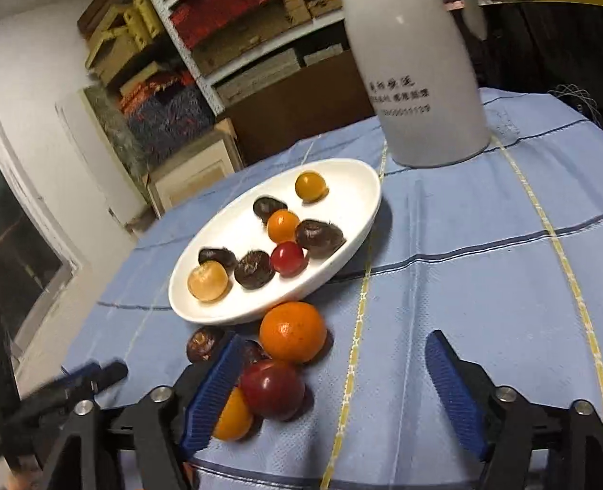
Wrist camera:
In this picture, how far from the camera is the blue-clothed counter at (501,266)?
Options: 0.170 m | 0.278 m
0.170 m
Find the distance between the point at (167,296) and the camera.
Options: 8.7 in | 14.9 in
14.9 in
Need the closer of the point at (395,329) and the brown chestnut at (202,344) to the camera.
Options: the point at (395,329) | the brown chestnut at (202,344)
the point at (395,329)
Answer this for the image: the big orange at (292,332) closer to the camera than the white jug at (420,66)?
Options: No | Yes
Yes
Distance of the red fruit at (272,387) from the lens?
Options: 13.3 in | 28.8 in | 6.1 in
6.1 in
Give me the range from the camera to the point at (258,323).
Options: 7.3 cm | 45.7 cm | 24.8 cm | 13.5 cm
24.8 cm
